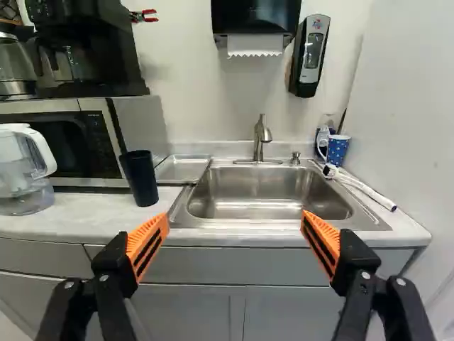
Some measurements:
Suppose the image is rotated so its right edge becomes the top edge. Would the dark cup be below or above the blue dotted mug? below
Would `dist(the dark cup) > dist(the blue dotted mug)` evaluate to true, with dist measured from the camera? no
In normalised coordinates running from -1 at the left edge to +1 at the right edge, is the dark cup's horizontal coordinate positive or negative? negative
